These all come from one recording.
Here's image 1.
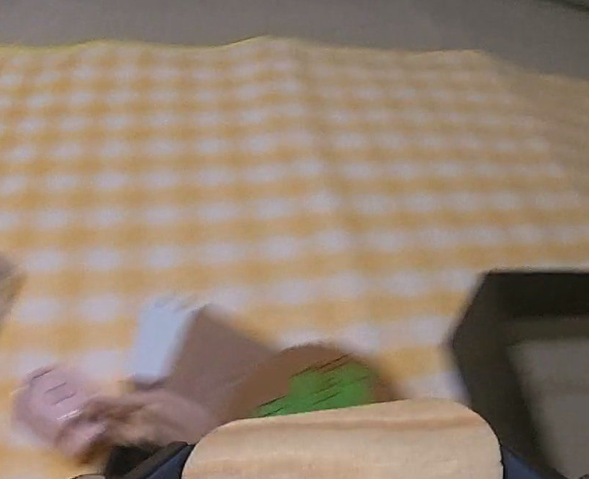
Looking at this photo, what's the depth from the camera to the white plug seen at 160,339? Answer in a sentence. The camera sees the white plug seen at 160,339 at a depth of 11.0 in.
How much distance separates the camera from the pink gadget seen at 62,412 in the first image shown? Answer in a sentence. The distance from the camera to the pink gadget seen at 62,412 in the first image shown is 9.4 in.
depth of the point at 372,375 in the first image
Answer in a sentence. The camera is separated from the point at 372,375 in the first image by 10.3 in.
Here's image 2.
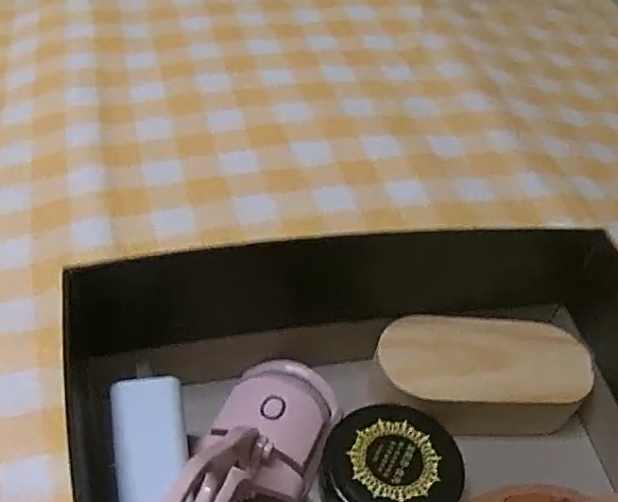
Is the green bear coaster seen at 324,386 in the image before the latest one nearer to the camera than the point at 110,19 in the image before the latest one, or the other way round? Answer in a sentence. In the comparison between the point at 110,19 in the image before the latest one and the green bear coaster seen at 324,386 in the image before the latest one, the closer to the camera is the green bear coaster seen at 324,386 in the image before the latest one.
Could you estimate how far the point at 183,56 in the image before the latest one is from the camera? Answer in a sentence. The estimated depth of the point at 183,56 in the image before the latest one from the camera is 21.1 in.
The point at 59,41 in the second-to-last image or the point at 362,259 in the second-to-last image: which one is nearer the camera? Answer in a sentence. Of the point at 59,41 in the second-to-last image and the point at 362,259 in the second-to-last image, the lower depth value goes to the point at 362,259 in the second-to-last image.
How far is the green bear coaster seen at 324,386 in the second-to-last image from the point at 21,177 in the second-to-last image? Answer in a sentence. The direct distance between the green bear coaster seen at 324,386 in the second-to-last image and the point at 21,177 in the second-to-last image works out to 11.3 in.
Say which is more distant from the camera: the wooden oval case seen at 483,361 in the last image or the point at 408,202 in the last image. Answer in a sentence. Comparing how far the wooden oval case seen at 483,361 in the last image and the point at 408,202 in the last image are from the camera, the farther is the point at 408,202 in the last image.
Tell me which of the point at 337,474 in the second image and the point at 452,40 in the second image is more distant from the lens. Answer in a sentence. Comparing how far the point at 337,474 in the second image and the point at 452,40 in the second image are from the camera, the farther is the point at 452,40 in the second image.
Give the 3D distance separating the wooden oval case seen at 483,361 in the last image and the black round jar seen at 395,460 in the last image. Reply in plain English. Straight-line distance, the wooden oval case seen at 483,361 in the last image to the black round jar seen at 395,460 in the last image: 2.1 in.
